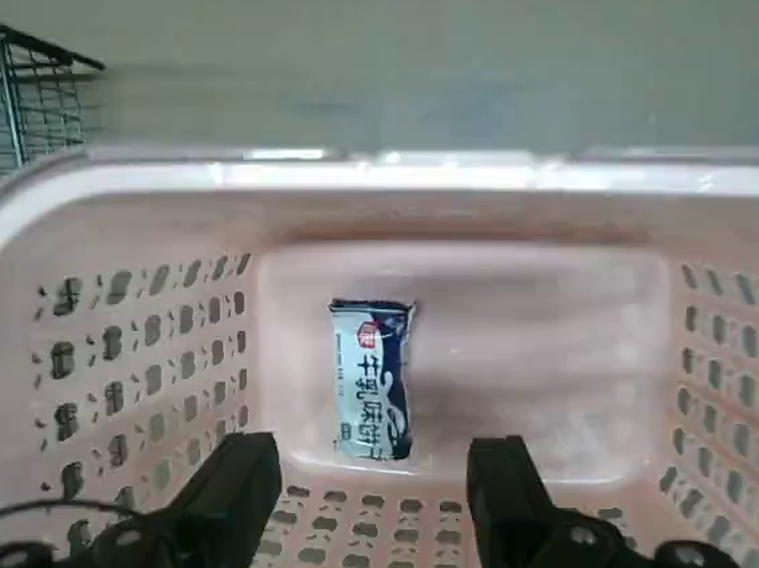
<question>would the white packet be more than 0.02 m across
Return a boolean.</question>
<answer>True</answer>
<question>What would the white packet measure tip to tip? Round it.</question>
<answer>close to 0.09 m</answer>
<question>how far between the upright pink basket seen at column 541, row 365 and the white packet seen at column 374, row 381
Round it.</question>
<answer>The distance is about 0.09 m.</answer>
